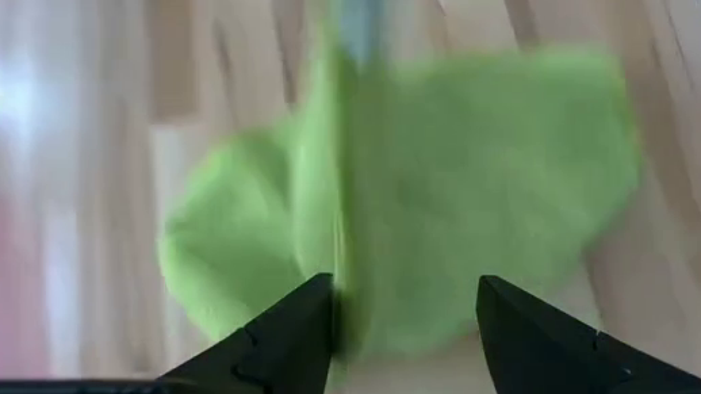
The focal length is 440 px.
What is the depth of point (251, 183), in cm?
22.5
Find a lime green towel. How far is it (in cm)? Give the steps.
Position in the image: (444, 173)
Opposite edges: (187, 195), (617, 209)
Span in pixels = √((617 − 187)² + (209 − 195)²) = 430 px
Real span ≈ 21.3 cm
Depth = focal length × real span / span in pixels = 440 × 21.3 / 430 = 21.8 cm
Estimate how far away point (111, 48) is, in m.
0.272
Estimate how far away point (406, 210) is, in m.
0.210
